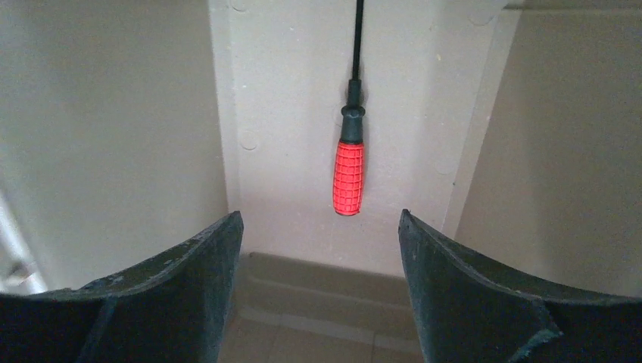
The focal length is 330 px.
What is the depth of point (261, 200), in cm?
28.3
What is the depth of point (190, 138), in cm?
21.4
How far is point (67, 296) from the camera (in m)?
0.052
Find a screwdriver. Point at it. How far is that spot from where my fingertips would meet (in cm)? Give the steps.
Where the fingertips would meet: pixel (319, 217), depth ≈ 14.9 cm
Screwdriver: pixel (350, 158), depth ≈ 22.9 cm
Forward = object depth - fingertip depth = 22.9 - 14.9 = 8.0 cm
Right of the fingertips ≈ 2.1 cm
Down from the fingertips ≈ -3.2 cm
Distance = √(forward² + right² + down²) = √(8.0² + 2.1² + (-3.2)²) = 8.9 cm
